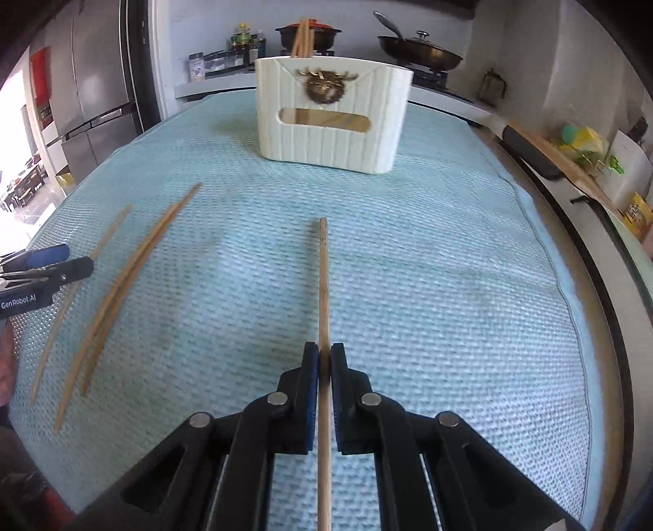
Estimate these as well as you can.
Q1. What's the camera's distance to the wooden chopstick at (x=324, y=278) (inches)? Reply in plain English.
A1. Close to 6.1 inches.

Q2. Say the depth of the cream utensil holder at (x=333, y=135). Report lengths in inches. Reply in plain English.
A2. About 9.0 inches from the camera.

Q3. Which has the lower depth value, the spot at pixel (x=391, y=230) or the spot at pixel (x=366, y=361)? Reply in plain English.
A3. The spot at pixel (x=366, y=361), by the look of it.

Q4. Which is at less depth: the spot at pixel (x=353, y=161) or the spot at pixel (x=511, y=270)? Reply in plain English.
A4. Should be the spot at pixel (x=511, y=270).

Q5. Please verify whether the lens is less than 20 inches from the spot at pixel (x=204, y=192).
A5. yes

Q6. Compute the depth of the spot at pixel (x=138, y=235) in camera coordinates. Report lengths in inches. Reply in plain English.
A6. It's roughly 7.4 inches from the lens.

